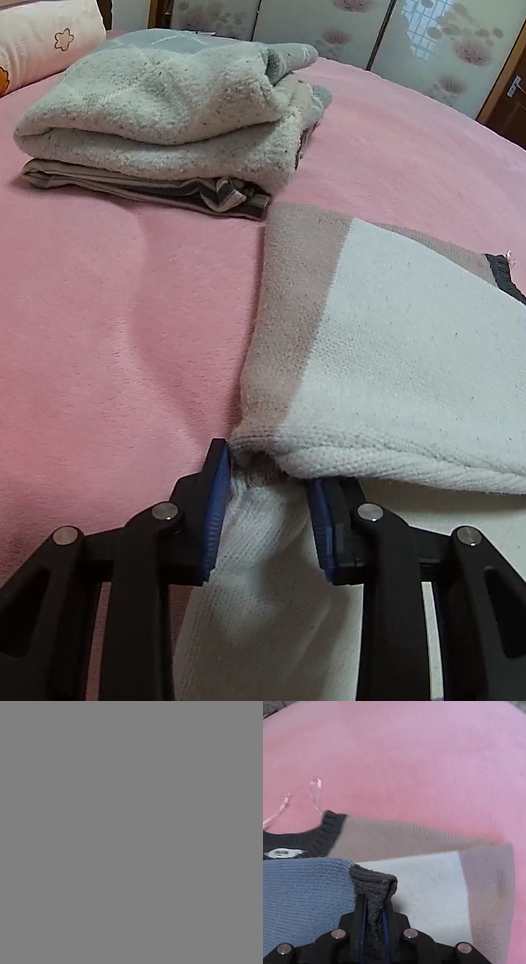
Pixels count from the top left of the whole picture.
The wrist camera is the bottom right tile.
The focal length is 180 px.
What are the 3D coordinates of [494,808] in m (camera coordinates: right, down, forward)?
(0.111, -0.029, 0.173)

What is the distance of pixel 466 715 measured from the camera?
305 mm

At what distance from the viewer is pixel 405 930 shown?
0.252 ft

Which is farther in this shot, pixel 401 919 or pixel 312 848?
pixel 312 848

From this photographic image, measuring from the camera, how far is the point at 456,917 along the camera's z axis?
0.120 meters

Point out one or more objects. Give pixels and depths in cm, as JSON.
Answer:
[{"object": "dark collar", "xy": [291, 838], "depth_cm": 19.0}, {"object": "dark ribbed cuff", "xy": [375, 884], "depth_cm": 11.2}, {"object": "small colour-block sweater", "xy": [430, 884], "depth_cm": 13.6}]

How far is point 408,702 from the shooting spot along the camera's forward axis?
0.381 metres

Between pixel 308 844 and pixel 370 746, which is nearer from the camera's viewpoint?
pixel 308 844

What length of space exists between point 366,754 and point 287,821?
15.7cm

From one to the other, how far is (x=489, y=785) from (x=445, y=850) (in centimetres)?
11.1

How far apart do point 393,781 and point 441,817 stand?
0.257ft

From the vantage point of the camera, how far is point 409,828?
6.65 inches

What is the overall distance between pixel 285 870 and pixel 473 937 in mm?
185

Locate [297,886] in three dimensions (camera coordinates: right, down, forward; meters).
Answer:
(-0.091, 0.050, 0.142)

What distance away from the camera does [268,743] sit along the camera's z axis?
0.460 meters

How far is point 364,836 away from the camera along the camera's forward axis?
0.171 m

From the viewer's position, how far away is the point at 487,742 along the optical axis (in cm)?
24.1
